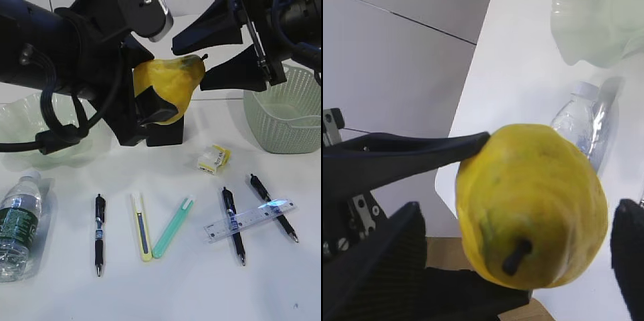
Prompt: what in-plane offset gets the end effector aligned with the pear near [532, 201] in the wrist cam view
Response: 6 millimeters right, 6 millimeters up.

